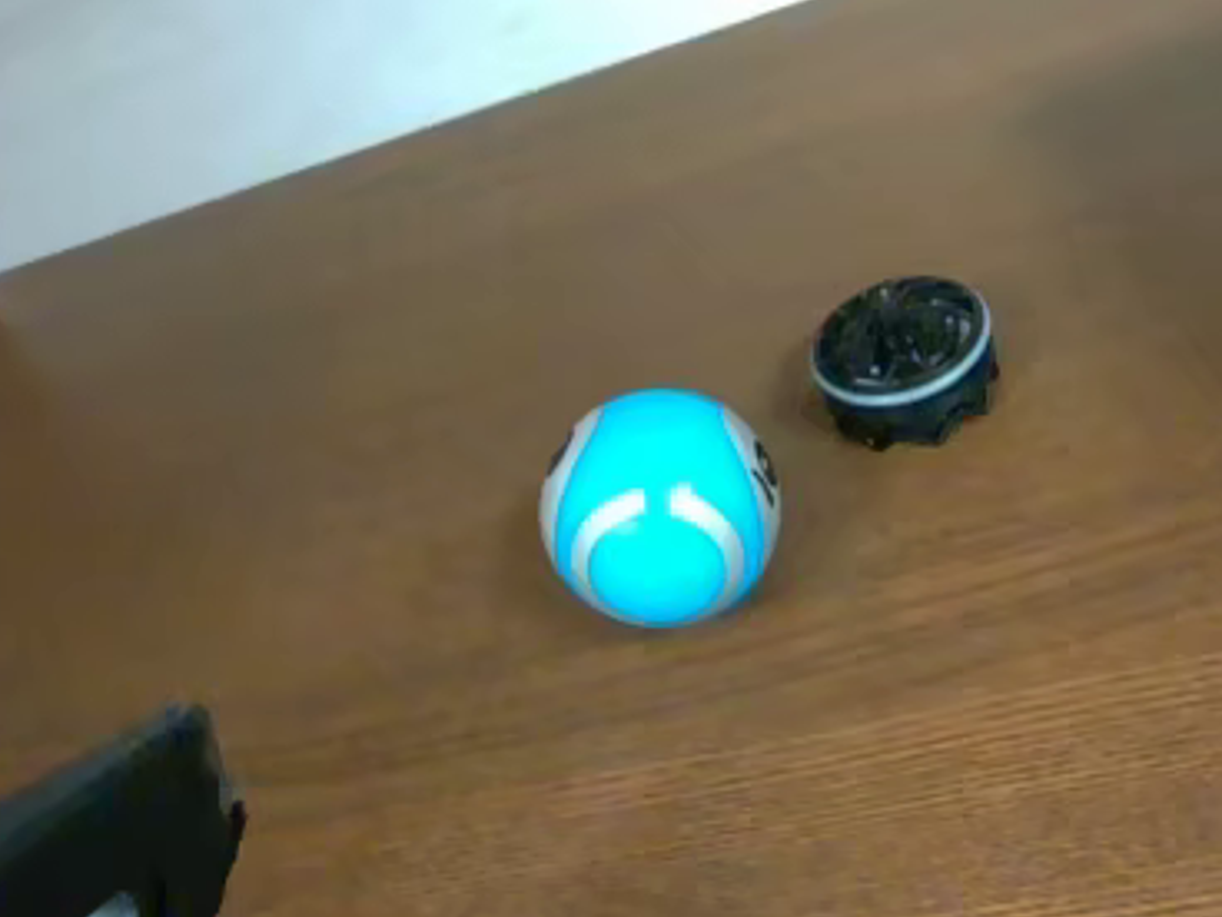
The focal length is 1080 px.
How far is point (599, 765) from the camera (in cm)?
26.0
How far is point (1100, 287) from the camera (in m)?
0.33
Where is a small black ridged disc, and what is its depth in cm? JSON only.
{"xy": [908, 353], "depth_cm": 30.4}
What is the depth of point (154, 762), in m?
0.08
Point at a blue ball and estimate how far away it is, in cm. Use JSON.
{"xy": [659, 506], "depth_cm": 25.0}
